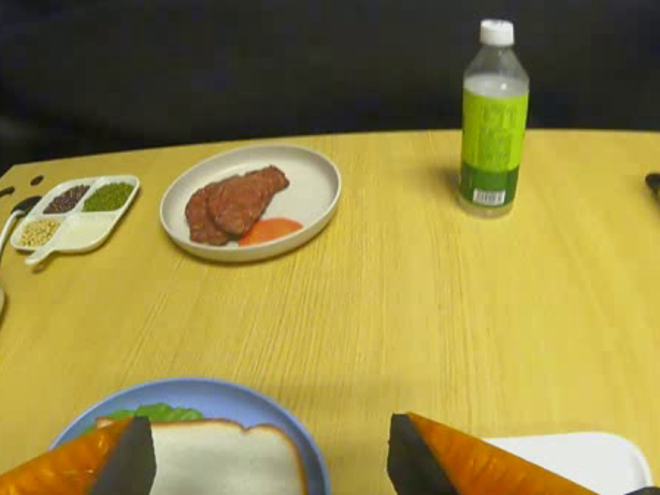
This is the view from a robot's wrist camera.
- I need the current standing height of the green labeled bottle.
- 206 millimeters
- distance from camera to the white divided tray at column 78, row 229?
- 551 millimeters
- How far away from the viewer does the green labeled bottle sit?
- 362 millimeters
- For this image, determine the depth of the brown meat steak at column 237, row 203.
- 510 millimeters
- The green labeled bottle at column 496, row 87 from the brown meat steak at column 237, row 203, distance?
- 292 millimeters
